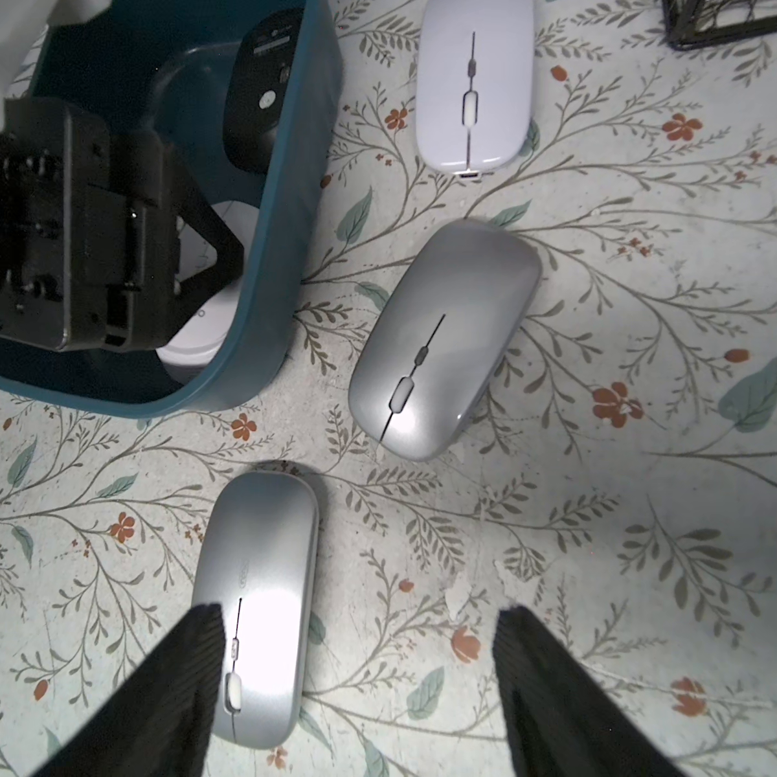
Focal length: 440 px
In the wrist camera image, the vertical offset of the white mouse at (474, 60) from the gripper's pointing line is 12 centimeters up.
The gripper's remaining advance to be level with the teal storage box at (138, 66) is 28 centimeters.
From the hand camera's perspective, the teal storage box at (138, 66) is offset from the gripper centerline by 13 centimeters up.
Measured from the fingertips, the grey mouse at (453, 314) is 13 centimeters away.
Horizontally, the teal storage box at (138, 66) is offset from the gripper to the left.
